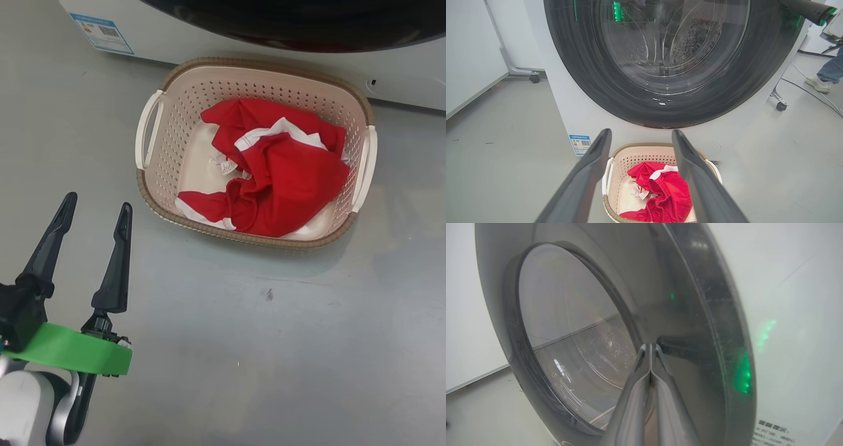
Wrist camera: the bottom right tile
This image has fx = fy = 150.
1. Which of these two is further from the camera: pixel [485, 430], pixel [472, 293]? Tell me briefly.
That's pixel [472, 293].
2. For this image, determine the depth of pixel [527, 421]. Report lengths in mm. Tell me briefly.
Close to 605 mm.
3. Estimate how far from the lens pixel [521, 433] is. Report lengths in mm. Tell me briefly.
About 560 mm from the camera.
